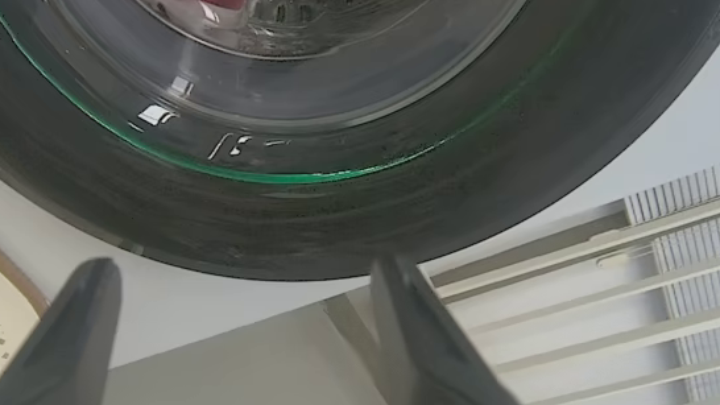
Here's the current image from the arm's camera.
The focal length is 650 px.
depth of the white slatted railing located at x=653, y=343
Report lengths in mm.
1660 mm
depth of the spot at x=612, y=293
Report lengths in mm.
1530 mm
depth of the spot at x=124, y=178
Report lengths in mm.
381 mm
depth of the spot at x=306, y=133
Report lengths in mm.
396 mm
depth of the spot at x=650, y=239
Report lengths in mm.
1472 mm
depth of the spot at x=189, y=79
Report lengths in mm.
402 mm
